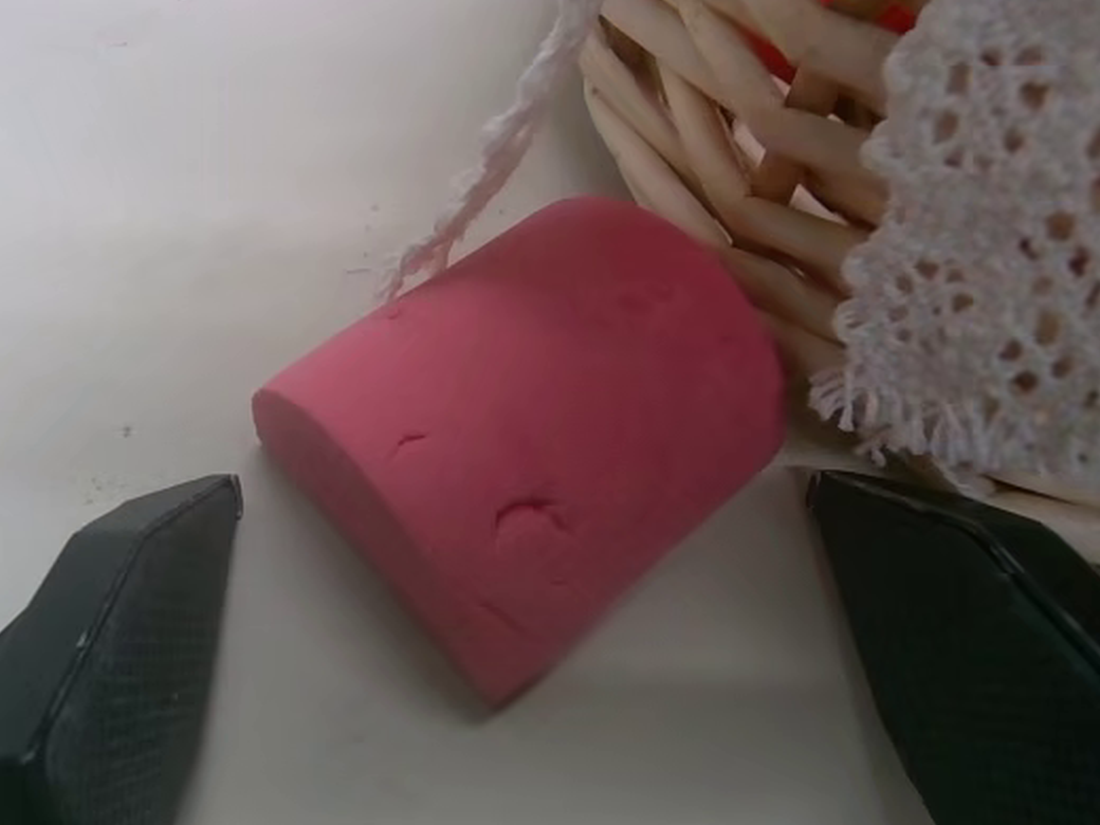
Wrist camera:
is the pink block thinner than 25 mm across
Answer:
no
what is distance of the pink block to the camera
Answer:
82 mm.
